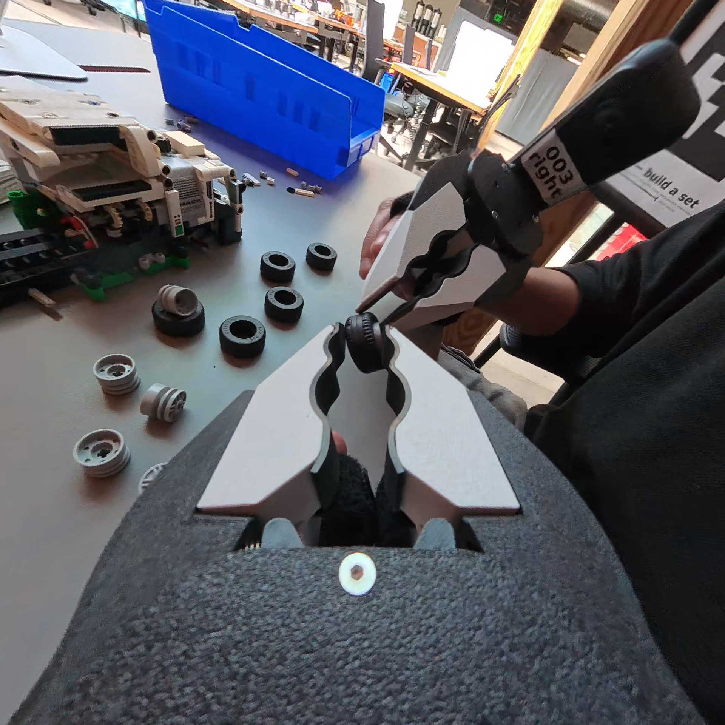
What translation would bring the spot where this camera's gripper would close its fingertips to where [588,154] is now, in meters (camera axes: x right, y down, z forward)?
(0.126, -0.102, 0.017)

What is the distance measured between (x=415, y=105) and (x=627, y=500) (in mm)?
3670

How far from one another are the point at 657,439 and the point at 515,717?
282 millimetres

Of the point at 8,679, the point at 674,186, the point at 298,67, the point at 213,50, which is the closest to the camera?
the point at 8,679

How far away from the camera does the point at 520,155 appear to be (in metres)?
0.203

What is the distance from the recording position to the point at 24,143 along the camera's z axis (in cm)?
15.0

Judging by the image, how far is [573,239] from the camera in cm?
331.3

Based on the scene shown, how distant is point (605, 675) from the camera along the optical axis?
0.131ft

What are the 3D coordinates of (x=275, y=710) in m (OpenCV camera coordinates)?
(-0.011, 0.043, 0.037)

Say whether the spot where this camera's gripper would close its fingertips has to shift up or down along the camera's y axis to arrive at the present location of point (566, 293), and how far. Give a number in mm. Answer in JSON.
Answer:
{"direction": "up", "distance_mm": 69}

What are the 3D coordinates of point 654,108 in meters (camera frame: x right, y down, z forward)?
(0.132, -0.115, 0.138)

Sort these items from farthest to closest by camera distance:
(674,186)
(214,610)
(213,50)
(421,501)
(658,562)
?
(674,186) > (213,50) > (658,562) > (421,501) > (214,610)

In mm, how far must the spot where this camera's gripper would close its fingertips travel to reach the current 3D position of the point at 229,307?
133

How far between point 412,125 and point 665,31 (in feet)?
13.603

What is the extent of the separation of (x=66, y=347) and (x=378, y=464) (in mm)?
195

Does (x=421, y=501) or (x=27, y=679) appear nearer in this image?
(x=421, y=501)

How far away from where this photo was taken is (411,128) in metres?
3.799

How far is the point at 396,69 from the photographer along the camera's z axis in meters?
2.256

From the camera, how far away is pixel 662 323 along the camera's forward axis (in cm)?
26.5

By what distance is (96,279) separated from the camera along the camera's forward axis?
0.623 ft

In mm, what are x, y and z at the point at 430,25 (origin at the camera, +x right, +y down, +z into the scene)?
(1036, -5122, 4623)

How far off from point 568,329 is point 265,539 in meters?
0.440

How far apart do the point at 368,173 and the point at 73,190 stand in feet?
1.524

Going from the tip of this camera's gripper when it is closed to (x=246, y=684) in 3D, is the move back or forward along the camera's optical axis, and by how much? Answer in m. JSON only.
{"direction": "back", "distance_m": 0.114}

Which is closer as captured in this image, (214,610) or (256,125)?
(214,610)

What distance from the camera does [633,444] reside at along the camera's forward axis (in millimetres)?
246

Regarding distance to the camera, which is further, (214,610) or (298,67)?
(298,67)
